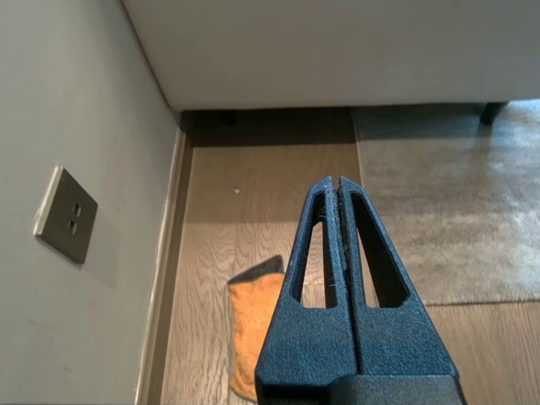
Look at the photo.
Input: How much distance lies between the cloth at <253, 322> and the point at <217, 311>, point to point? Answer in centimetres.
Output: 7.9 cm.
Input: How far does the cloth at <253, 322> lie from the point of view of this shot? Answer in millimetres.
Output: 714 mm.
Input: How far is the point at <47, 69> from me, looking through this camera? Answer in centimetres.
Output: 43.1 cm.
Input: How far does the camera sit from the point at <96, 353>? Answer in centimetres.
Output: 51.5 cm.
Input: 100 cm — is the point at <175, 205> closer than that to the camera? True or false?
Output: True.
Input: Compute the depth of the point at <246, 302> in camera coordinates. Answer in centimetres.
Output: 74.3 cm.
